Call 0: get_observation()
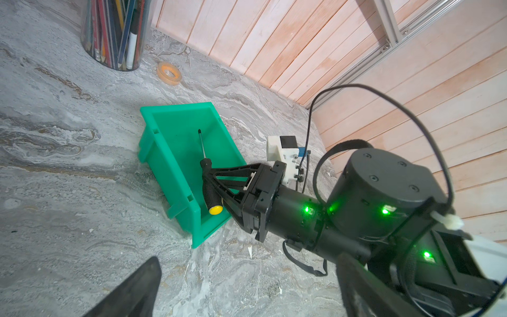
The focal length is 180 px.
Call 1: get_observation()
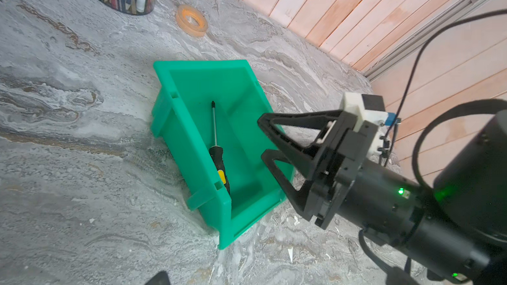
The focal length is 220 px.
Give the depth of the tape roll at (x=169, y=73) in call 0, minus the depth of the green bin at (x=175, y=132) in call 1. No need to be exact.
141 millimeters
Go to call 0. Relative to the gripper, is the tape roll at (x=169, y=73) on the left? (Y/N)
Y
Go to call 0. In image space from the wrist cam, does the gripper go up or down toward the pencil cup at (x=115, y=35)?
up
